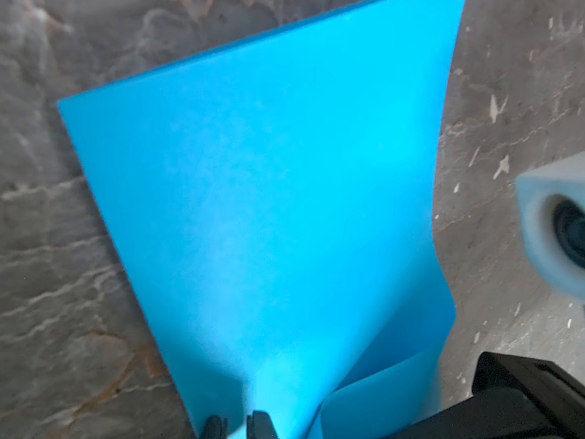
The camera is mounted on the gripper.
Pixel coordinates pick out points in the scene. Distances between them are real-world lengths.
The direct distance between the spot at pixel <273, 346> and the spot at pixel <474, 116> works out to 10 centimeters.
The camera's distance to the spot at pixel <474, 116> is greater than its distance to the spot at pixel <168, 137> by 7 centimeters.
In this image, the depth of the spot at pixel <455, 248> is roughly 15 centimeters.
